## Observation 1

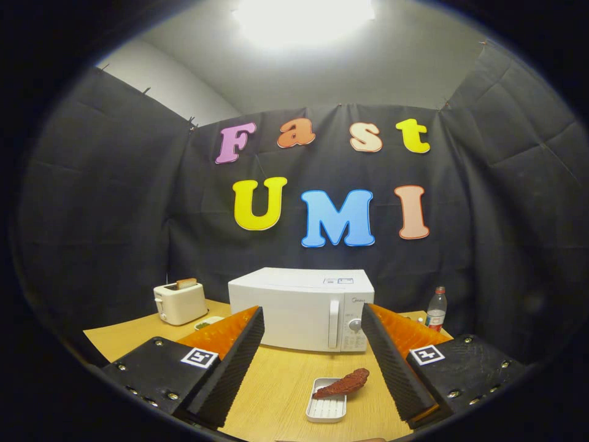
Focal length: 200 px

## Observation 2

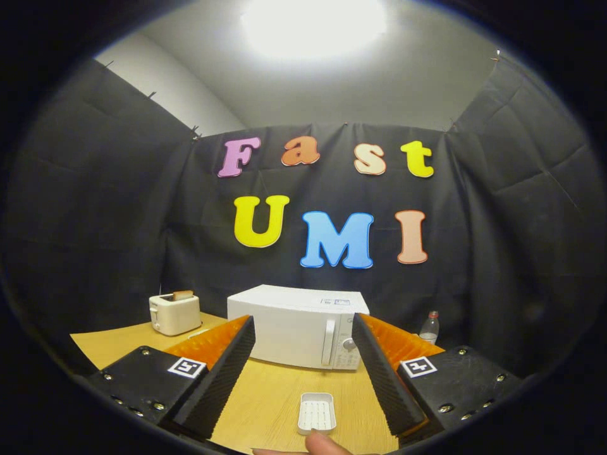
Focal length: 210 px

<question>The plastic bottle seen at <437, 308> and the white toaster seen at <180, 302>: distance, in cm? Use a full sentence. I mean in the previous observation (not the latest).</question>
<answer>distance from the plastic bottle seen at <437, 308> to the white toaster seen at <180, 302> is roughly 84.7 centimeters</answer>
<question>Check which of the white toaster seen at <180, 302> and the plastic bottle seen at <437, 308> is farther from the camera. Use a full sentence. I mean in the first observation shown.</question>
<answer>When the white toaster seen at <180, 302> and the plastic bottle seen at <437, 308> are compared by camera distance, the farther is the white toaster.</answer>
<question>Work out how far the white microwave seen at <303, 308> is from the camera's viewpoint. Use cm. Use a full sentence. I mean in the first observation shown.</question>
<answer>The distance between the lens and the white microwave seen at <303, 308> is 46.0 centimeters.</answer>
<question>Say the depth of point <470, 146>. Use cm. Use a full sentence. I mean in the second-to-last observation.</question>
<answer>The distance between the camera and point <470, 146> comes out to 69.0 centimeters.</answer>
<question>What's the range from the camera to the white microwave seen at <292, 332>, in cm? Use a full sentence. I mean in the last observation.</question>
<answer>Measured from the camera, the white microwave seen at <292, 332> is 47.8 centimeters away.</answer>
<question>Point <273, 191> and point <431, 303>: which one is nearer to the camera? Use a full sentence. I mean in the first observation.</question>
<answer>Measured from the camera, the closer of point <273, 191> and point <431, 303> is point <431, 303>.</answer>
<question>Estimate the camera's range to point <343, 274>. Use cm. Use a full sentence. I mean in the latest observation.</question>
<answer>Point <343, 274> lies at roughly 90.6 centimeters from the camera.</answer>
